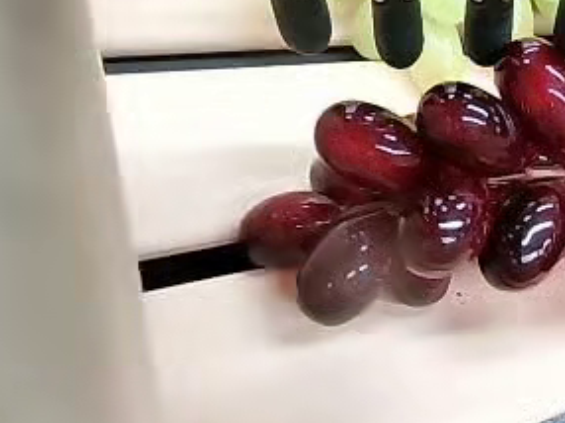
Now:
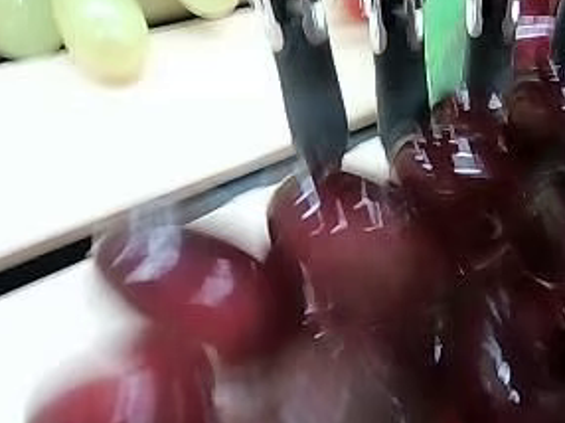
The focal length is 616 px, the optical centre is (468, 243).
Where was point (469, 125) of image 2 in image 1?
moved
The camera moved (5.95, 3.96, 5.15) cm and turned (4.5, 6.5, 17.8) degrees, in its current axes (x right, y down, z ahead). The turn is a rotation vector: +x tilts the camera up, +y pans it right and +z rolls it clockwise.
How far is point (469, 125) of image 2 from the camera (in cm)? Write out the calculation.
Same point in image 1: it moved, so can't triangulate
Estimated depth ≈ 14.8 cm
